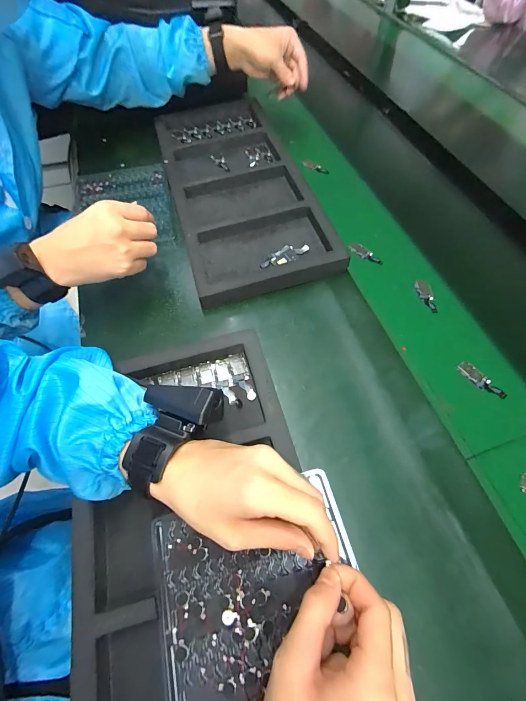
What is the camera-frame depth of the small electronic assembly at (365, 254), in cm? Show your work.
Opposite edges: (350, 244), (381, 265)
Real size across the view ≈ 5.9 cm
Size in pixels = √((381 − 350)² + (265 − 244)²) = 37 px
Focal length ≈ 320 px
Distance from the camera = focal length × real size / size in pixels = 320 × 5.9 / 37 = 51.0 cm
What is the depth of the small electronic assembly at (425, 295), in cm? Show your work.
Opposite edges: (418, 280), (433, 313)
Real size across the view ≈ 5.4 cm
Size in pixels = √((433 − 418)² + (313 − 280)²) = 36 px
Distance from the camera = focal length × real size / size in pixels = 320 × 5.4 / 36 = 48.0 cm
